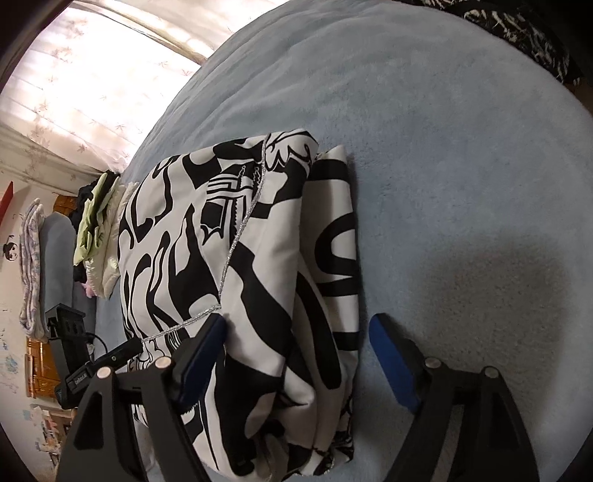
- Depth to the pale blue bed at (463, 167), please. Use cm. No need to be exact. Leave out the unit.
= 10
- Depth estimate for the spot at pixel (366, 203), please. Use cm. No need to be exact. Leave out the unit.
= 13
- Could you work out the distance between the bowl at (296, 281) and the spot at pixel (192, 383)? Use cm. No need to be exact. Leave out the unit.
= Bowl not visible
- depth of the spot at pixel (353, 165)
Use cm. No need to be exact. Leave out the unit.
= 14
